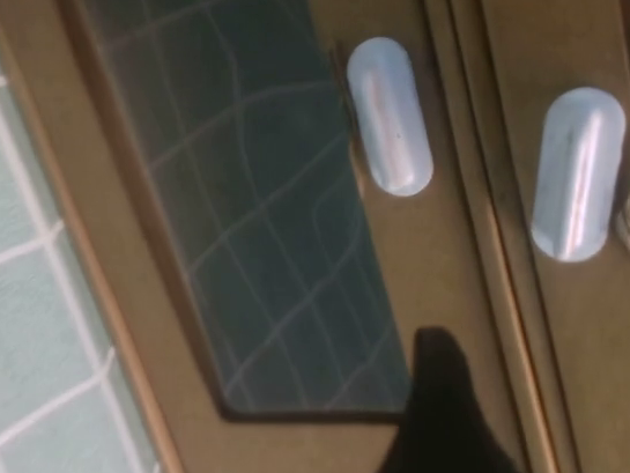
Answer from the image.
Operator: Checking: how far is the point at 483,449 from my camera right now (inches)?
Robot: 2.9 in
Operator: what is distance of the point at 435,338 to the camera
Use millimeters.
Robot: 112 mm
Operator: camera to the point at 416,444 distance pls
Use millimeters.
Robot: 74 mm
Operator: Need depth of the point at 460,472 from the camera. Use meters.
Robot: 0.067 m
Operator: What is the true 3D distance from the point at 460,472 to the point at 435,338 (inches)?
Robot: 1.8 in
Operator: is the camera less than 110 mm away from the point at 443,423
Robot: yes
